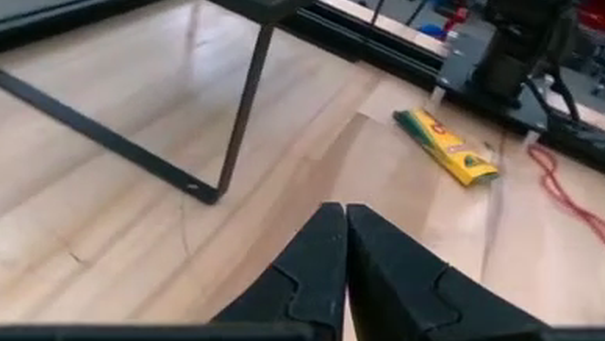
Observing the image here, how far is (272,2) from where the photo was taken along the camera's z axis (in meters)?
0.247

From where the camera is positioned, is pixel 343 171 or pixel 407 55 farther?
pixel 407 55

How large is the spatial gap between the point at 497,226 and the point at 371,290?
1.146 ft

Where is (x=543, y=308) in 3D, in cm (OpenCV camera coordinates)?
(16.0, 9.1, 34.0)

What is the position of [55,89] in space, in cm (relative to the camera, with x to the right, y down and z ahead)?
(-18.1, -5.9, 36.5)

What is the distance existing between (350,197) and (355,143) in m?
0.075

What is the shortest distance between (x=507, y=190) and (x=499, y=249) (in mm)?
88

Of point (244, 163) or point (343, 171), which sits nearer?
point (244, 163)

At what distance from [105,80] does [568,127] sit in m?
0.463

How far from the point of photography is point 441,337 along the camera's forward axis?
5.6 cm

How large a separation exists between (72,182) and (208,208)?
0.270 feet

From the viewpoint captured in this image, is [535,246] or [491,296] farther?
[535,246]

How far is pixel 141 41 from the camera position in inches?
18.07

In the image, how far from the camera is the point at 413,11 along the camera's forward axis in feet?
9.517

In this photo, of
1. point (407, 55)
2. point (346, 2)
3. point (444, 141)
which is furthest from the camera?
point (346, 2)

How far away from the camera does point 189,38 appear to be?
0.493m

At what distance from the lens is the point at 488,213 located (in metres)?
0.408

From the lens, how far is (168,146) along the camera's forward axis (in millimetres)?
354

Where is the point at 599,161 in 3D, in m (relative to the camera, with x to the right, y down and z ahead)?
(0.310, -0.009, 0.527)

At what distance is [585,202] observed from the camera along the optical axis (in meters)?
0.470

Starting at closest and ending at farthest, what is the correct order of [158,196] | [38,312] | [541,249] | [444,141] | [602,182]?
[38,312], [158,196], [541,249], [444,141], [602,182]

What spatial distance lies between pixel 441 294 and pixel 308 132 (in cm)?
36.1

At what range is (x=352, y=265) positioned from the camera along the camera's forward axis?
3.44 inches
